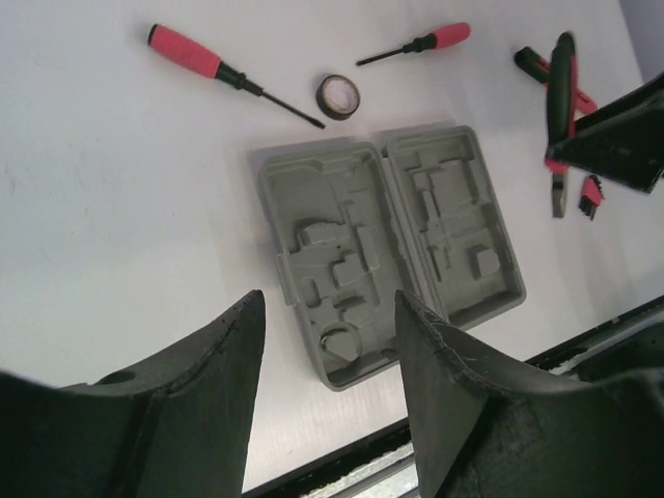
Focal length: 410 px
how far the grey case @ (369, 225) from gripper fingers
Report lengths in millimeters. Answer in JSON.
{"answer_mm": 242}

lateral delta fingertips to the small screwdriver @ (173, 46)
Report lengths in millimeters. Answer in JSON. Count right as positive.
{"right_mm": -125}

Tool tip moves 100mm along its heading. Still short of the small screwdriver @ (173, 46) afterwards? Answer in JSON.
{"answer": true}

